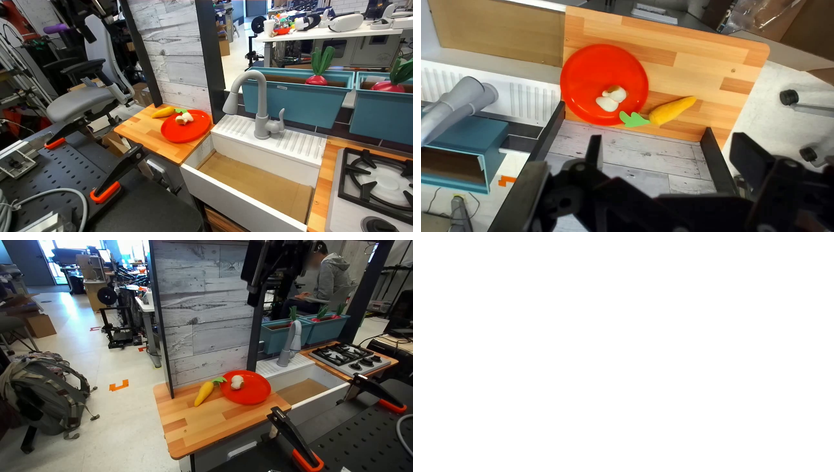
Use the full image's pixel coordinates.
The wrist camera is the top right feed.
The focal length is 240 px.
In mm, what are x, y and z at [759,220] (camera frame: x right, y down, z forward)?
(39, 31, 70)

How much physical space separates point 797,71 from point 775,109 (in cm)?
19.1

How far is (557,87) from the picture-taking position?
0.533 m

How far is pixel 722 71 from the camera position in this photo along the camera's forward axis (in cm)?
47.2

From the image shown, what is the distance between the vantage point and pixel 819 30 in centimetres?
80.6

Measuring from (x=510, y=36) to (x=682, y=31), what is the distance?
0.403 meters

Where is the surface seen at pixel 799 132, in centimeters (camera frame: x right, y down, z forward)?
(85.4, 7.7, 118.3)

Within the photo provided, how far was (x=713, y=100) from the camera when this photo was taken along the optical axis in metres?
0.503

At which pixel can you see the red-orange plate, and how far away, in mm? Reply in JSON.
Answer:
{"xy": [589, 69], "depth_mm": 487}

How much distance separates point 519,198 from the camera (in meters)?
0.086

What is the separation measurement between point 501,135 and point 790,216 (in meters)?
0.530

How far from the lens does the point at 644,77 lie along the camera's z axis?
478 millimetres

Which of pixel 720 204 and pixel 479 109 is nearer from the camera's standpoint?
pixel 720 204

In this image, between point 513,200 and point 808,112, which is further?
point 808,112

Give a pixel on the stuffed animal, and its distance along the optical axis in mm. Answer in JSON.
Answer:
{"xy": [608, 104], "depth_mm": 488}

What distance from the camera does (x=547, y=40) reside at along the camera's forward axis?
1.843ft

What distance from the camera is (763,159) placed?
11.4 centimetres

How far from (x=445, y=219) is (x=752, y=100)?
7.412 feet

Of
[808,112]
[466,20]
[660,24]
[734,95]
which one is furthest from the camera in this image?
[808,112]
